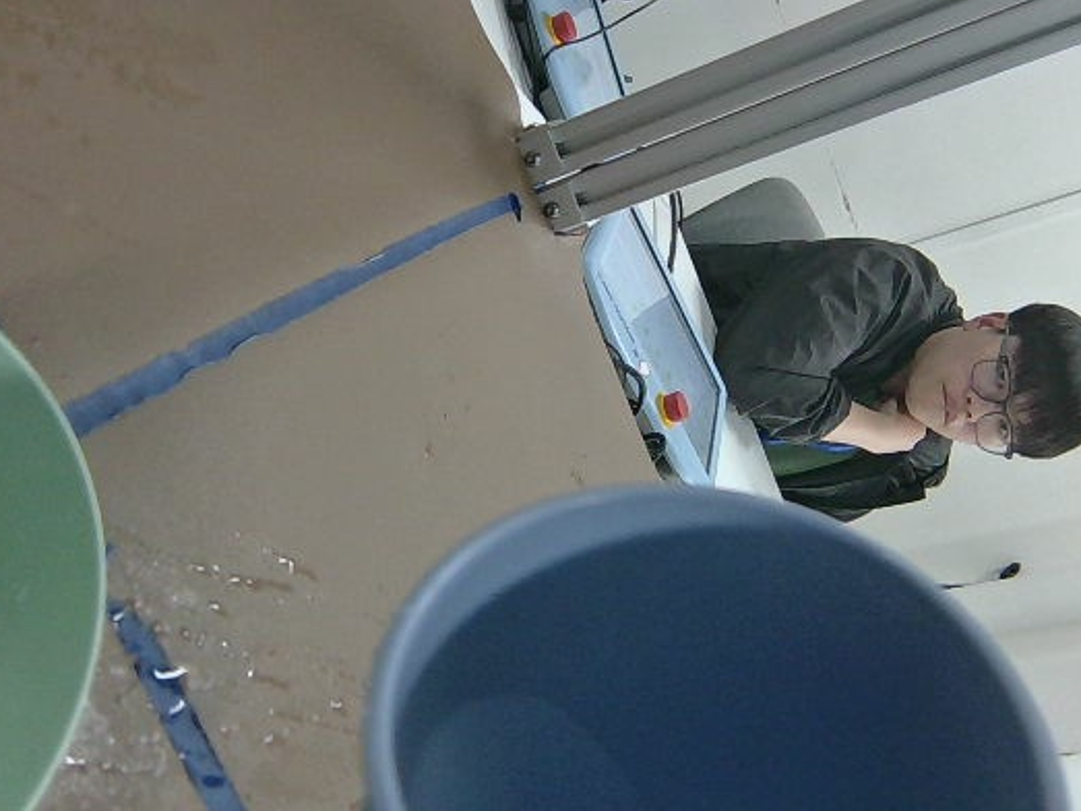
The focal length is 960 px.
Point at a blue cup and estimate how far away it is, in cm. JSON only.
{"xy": [660, 646], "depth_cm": 16.7}
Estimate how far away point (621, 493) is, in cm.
16.2
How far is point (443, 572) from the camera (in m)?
0.152
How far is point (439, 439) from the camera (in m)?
0.414
